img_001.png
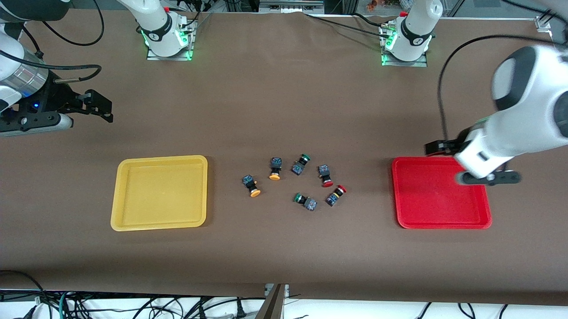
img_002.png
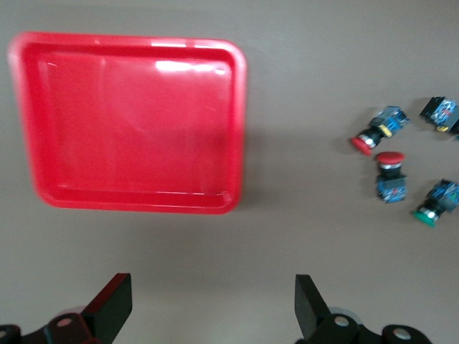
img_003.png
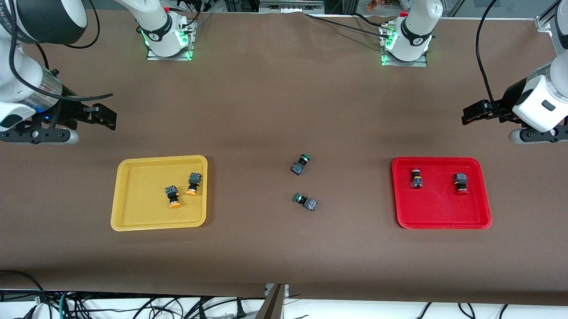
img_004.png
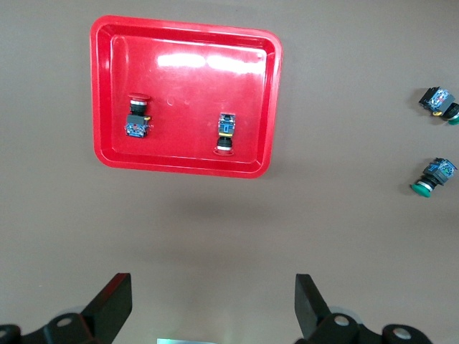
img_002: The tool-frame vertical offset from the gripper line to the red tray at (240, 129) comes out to 0.108 m up.
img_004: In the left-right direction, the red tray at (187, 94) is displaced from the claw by 0.073 m to the left.
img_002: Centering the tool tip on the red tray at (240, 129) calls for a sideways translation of 0.023 m to the right.
